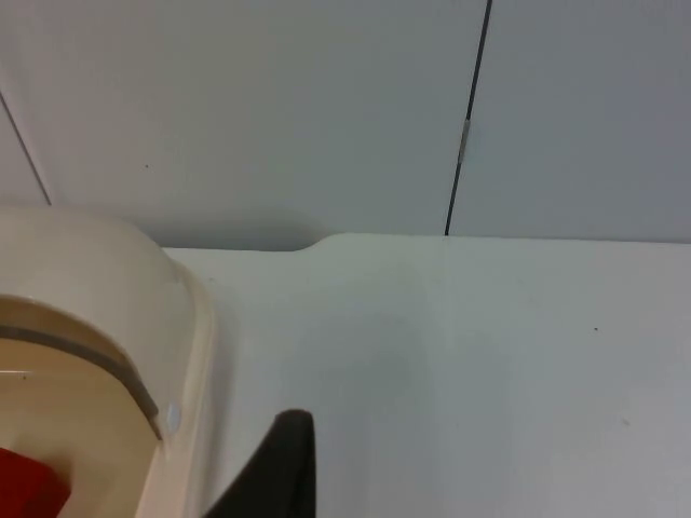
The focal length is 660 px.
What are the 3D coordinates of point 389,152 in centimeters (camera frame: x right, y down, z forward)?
(4.0, -11.1, 58.3)

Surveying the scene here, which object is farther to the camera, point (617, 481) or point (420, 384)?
point (420, 384)

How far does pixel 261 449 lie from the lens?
0.098 meters

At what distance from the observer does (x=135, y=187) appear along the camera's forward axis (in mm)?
633

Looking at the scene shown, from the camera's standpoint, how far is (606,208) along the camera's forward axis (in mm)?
627

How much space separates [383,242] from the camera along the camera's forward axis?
65.7 cm

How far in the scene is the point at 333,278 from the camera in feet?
2.050

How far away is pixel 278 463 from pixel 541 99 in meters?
0.501

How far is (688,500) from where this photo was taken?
486 mm

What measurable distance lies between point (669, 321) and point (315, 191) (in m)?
0.342

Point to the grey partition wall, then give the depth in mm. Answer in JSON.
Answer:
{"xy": [325, 108], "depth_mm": 549}

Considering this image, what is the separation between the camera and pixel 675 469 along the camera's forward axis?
50.2cm

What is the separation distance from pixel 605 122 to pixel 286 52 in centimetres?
26.7

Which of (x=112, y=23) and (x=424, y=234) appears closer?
(x=112, y=23)

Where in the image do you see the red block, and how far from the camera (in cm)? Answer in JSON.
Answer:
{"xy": [27, 487], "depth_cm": 44.3}

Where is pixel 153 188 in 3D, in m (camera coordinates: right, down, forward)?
(-0.182, -0.086, 0.632)

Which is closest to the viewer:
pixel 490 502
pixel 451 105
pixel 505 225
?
pixel 490 502

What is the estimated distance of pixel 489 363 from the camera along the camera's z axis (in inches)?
22.17

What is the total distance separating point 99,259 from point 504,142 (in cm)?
36.8
